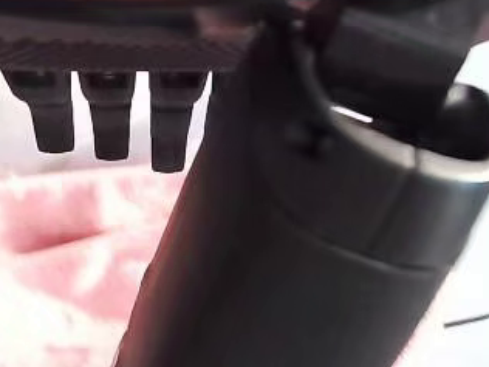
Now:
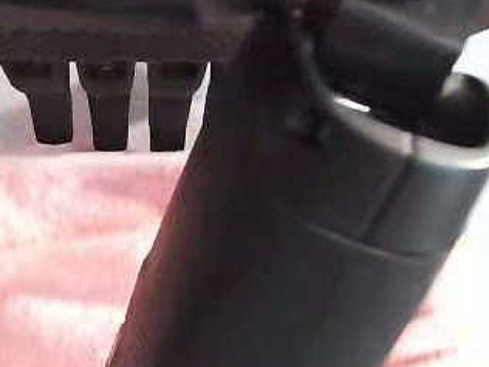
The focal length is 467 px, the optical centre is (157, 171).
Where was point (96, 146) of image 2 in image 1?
on the gripper
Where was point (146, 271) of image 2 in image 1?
on the gripper
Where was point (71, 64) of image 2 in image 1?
on the gripper
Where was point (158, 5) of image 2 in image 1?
on the gripper
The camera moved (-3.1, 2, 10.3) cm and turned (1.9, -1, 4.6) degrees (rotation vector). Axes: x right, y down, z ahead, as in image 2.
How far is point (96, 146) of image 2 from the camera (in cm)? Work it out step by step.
In image 1: it moves with the camera, so can't triangulate
Depth ~ 6.1 cm
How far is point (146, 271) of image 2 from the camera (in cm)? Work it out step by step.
In image 1: it moves with the camera, so can't triangulate
Depth ~ 7.0 cm
